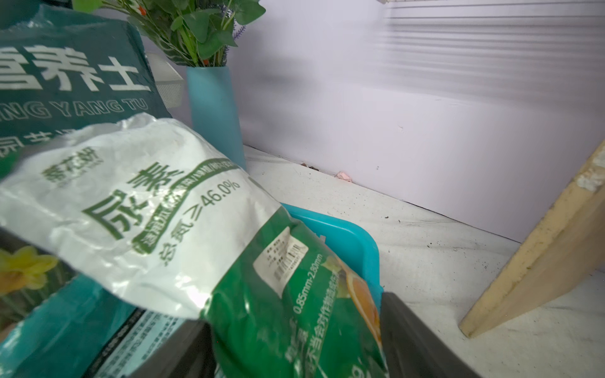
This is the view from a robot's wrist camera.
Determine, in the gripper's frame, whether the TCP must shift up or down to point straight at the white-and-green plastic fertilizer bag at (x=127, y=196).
Up
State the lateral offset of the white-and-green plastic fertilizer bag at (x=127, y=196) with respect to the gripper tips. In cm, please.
8 cm left
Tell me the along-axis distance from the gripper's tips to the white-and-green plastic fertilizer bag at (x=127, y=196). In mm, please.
About 25 mm
